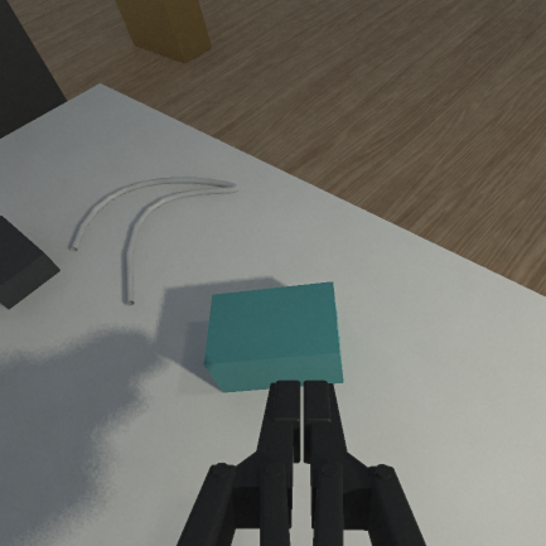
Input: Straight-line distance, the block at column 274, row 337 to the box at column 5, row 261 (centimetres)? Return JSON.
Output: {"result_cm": 25.7}
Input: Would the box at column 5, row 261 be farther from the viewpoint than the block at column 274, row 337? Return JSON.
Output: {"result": true}
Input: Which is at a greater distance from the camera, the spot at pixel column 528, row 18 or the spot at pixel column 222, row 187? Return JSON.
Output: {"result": "spot at pixel column 528, row 18"}
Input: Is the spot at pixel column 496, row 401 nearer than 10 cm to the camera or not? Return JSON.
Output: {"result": false}
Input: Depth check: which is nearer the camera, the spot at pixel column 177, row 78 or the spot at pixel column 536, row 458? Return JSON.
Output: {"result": "spot at pixel column 536, row 458"}
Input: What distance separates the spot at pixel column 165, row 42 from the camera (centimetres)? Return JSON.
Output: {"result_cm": 220.7}
